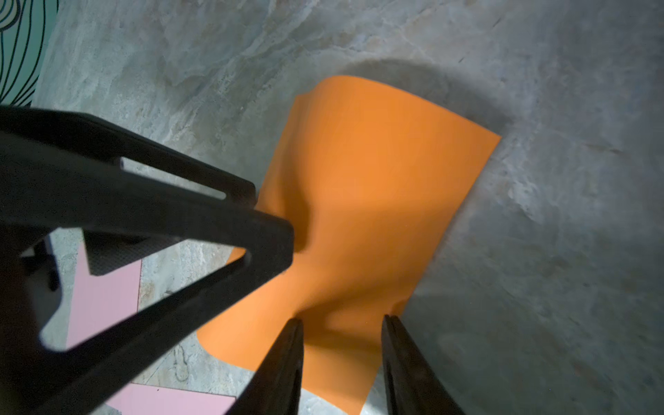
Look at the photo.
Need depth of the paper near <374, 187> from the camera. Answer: Seen from the camera, the paper near <374, 187> lies at a depth of 98 millimetres.
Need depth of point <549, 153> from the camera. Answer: Seen from the camera, point <549, 153> lies at a depth of 82 millimetres.
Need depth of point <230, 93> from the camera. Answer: Seen from the camera, point <230, 93> lies at a depth of 157 millimetres.
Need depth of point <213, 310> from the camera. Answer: Seen from the camera, point <213, 310> lies at a depth of 71 millimetres.
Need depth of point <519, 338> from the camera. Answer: Seen from the camera, point <519, 338> lies at a depth of 79 millimetres.
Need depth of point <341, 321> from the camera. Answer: Seen from the camera, point <341, 321> lies at a depth of 101 millimetres.
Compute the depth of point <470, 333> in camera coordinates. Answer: The estimated depth of point <470, 333> from the camera is 85 millimetres.
